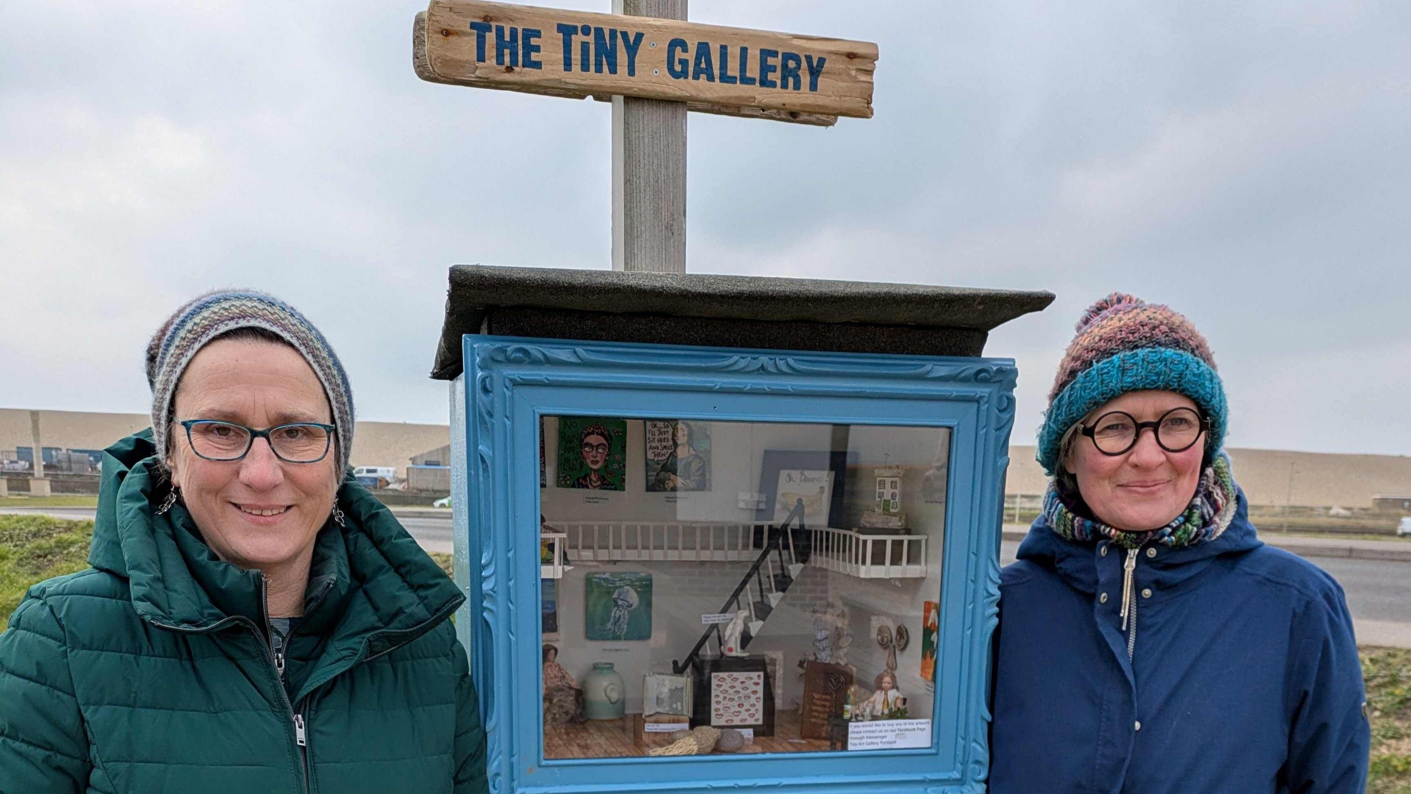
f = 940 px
(1) What is the maximum extent of the blue-framed eyeglasses at x=246, y=437?
Solution: Approximately 130 millimetres
(2) Length of the felt roof at x=720, y=311 (longest side)?
Solution: Approximately 610 millimetres
(3) What distance separates the felt roof at x=720, y=311 from the camera?
Solution: Approximately 968 millimetres
(4) depth check: the blue-framed eyeglasses at x=246, y=437 vs the woman in blue jacket at x=1164, y=595, which is farther
Solution: The woman in blue jacket
(5) Tell me the distance from the viewpoint to the knitted scarf at x=1171, y=534.
Solution: Approximately 1016 millimetres
